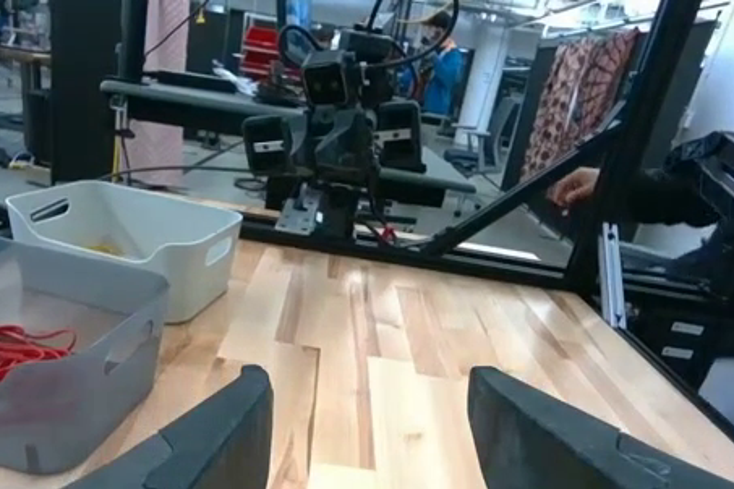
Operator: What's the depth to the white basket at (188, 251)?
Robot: 45.4 cm
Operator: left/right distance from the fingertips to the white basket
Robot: left: 12.9 cm
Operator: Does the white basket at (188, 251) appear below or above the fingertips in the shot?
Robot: above
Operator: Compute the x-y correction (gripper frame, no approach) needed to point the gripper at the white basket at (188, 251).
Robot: left: 12.9 cm; down: 6.3 cm
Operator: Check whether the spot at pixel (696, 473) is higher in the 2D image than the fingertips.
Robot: no
